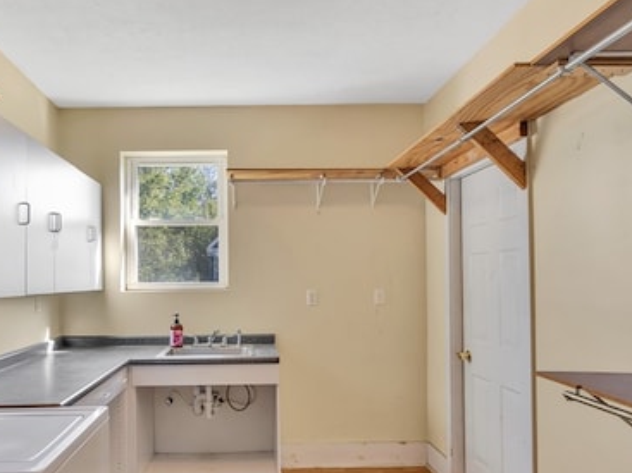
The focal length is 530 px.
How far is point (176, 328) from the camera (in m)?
3.525
